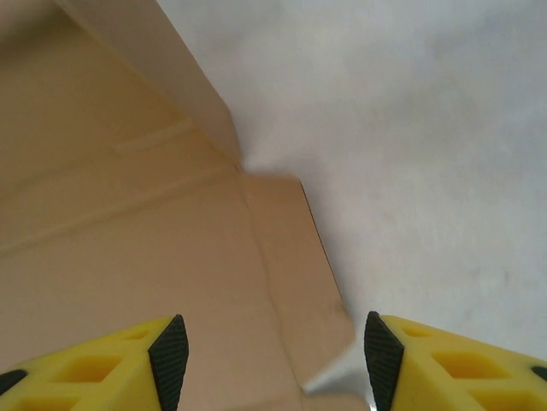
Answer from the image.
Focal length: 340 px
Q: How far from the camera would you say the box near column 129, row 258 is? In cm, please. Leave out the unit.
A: 25.8
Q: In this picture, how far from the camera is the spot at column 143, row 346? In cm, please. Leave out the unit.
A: 7.1
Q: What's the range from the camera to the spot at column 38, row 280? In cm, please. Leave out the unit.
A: 27.2
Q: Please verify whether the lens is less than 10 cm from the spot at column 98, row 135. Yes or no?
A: No.
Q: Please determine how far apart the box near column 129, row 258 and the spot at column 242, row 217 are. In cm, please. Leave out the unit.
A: 9.5
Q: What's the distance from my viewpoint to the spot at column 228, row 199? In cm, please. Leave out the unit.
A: 24.8
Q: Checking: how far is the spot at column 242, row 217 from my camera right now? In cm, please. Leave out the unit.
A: 24.4
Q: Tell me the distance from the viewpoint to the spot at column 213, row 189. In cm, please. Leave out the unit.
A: 25.1
